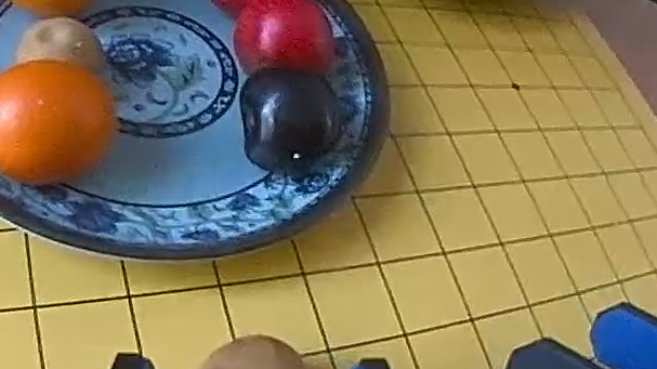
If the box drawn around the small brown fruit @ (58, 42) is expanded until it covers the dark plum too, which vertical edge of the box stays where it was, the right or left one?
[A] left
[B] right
A
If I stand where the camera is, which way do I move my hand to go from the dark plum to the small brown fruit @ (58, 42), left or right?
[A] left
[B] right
A
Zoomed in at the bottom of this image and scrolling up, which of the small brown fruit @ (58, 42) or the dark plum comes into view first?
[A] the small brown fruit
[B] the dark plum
B
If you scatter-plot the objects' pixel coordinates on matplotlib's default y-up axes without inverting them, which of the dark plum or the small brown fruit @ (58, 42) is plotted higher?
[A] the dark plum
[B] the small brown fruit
A
